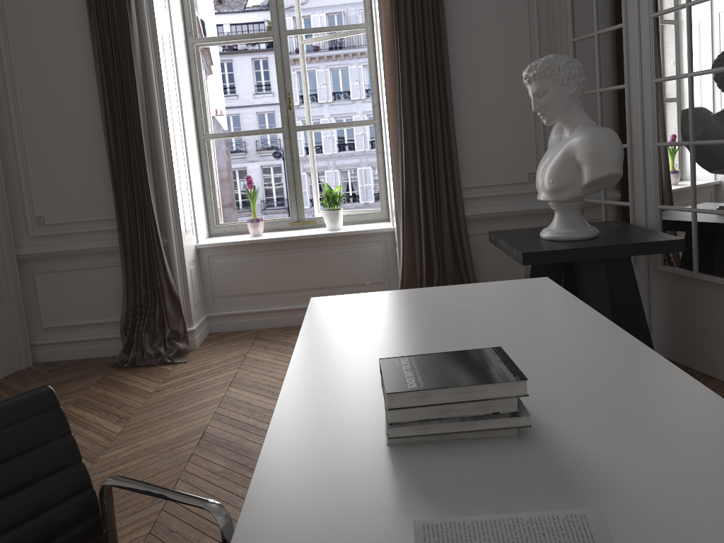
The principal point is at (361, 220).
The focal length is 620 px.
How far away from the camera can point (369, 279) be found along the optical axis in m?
4.71

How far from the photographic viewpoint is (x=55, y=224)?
4307mm

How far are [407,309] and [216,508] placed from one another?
1182 millimetres

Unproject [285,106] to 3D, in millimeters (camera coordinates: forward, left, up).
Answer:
(4867, 597, 891)

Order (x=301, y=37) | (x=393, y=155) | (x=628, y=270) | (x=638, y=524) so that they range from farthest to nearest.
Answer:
(x=301, y=37) → (x=393, y=155) → (x=628, y=270) → (x=638, y=524)

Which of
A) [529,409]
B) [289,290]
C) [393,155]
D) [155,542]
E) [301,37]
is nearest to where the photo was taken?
[529,409]

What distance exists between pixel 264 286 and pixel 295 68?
378cm

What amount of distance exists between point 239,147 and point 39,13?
3636 millimetres

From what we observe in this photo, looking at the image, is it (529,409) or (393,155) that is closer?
(529,409)

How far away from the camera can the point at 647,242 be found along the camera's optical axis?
9.43ft

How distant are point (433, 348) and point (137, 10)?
3.44 metres

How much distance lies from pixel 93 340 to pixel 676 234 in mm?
3768

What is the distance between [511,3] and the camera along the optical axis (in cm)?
415

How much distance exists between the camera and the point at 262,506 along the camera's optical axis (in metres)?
0.98

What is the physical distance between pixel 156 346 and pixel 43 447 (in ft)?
10.5

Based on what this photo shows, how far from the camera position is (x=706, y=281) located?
3.10 metres

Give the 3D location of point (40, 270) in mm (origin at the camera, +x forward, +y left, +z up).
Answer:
(4328, 2226, -344)

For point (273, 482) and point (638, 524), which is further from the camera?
point (273, 482)

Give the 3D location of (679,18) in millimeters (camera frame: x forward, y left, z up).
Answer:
(3079, -1562, 999)

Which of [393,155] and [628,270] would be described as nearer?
[628,270]

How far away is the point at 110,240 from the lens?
14.1ft

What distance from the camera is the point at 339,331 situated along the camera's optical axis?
1.90 m

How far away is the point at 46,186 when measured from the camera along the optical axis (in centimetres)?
428
